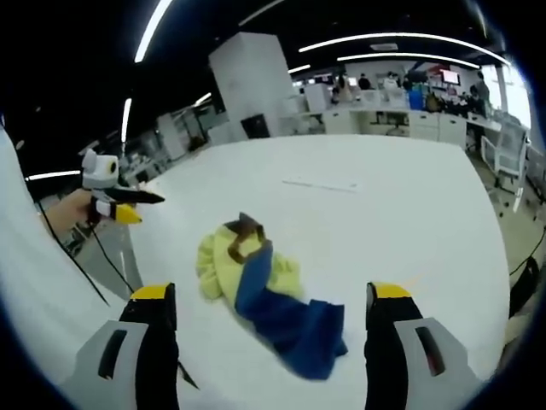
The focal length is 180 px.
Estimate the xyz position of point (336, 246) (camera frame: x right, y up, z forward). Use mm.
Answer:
(132, -80, 337)

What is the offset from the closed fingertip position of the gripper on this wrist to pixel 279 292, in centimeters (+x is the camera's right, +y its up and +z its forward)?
(0.2, -7.0, 11.3)

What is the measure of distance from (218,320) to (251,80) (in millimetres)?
3282

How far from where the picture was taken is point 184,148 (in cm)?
568.8

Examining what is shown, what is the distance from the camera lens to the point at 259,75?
250.6cm

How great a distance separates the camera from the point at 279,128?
116.65 inches

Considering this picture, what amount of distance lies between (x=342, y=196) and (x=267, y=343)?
402 millimetres

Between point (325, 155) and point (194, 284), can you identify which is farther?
point (325, 155)

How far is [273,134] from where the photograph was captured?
2.96m

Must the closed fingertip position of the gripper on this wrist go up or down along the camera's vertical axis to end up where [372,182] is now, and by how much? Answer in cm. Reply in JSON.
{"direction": "up", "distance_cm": 12.6}

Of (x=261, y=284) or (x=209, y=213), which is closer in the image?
(x=261, y=284)

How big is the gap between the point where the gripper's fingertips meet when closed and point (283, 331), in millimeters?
123

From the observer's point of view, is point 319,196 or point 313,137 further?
point 313,137

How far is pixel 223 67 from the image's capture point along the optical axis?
8.711 feet

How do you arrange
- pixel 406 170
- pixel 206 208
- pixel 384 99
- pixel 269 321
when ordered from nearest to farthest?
pixel 269 321, pixel 406 170, pixel 206 208, pixel 384 99

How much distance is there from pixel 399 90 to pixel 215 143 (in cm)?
243.6

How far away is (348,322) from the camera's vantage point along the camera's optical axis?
8.07 inches

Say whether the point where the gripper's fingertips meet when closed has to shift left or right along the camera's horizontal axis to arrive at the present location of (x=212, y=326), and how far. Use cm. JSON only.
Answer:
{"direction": "left", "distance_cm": 11.2}

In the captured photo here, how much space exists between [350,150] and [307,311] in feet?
2.38

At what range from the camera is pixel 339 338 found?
168 mm

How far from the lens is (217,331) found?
0.806 feet

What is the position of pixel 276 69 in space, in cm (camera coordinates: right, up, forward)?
(12.5, 255.6, 270.3)

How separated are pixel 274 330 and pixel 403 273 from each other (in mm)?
230

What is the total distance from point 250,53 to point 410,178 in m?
3.22

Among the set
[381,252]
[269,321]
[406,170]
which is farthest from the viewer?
[406,170]

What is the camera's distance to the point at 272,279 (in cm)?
26.3

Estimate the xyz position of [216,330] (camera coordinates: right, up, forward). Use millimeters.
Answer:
(-93, -214, 249)
